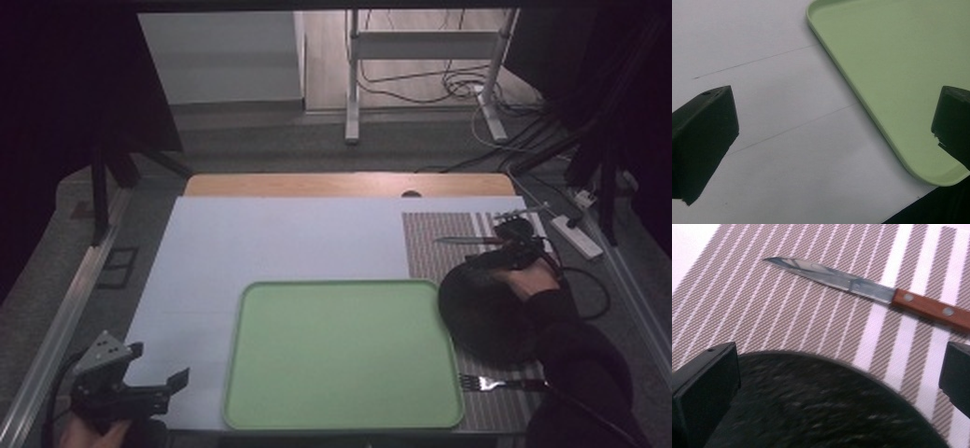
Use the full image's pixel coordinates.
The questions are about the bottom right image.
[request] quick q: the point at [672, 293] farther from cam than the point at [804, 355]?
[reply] yes
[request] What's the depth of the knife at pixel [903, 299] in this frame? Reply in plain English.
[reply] From where the picture was taken, the knife at pixel [903, 299] is about 0.137 m away.
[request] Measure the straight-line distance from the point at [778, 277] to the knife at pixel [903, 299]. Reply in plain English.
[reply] The point at [778, 277] and the knife at pixel [903, 299] sit about 0.094 m from each other.
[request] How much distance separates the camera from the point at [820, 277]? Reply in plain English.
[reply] In this image, the depth of the point at [820, 277] is roughly 0.155 m.
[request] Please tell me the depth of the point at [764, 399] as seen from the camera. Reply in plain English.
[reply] The distance from the camera to the point at [764, 399] is 0.117 m.
